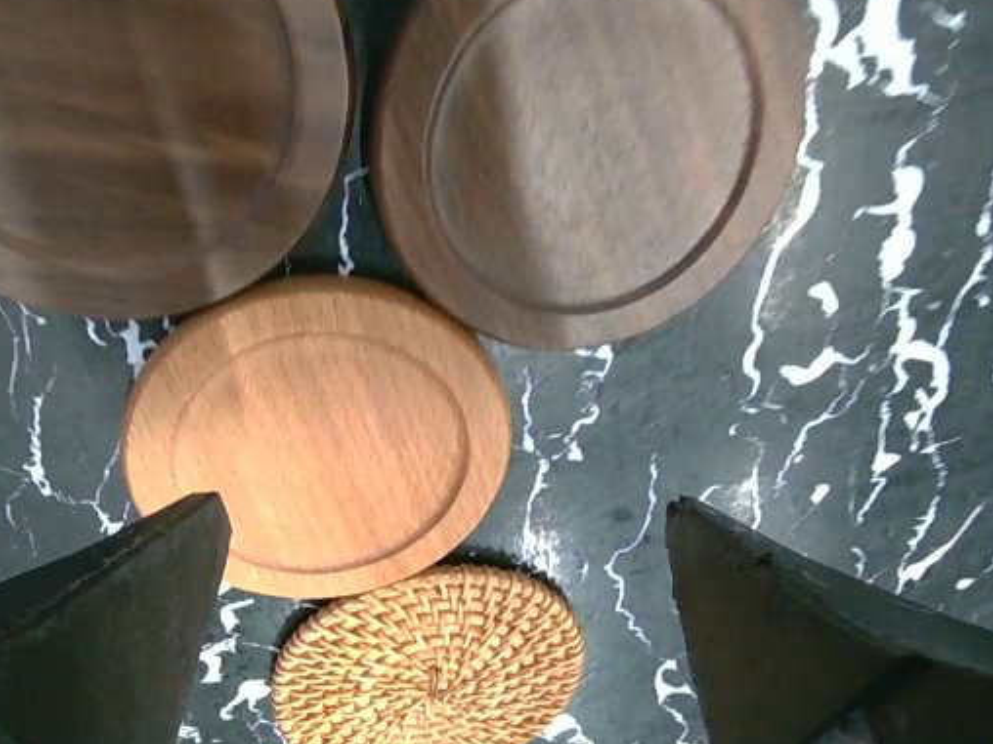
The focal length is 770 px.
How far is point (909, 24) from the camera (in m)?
0.16
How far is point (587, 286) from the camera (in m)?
0.17
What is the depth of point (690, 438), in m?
0.21
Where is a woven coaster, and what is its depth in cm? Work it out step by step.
Position in the image: (419, 680)
Endpoints: (282, 726), (578, 626)
Size in pixels = sqrt((578 - 282)^2 + (726 - 626)^2) = 312 px
Real size: about 9.5 cm
Depth = focal length * real size / size in pixels = 770 * 9.5 / 312 = 23.4 cm
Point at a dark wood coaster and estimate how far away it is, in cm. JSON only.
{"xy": [589, 129], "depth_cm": 14.9}
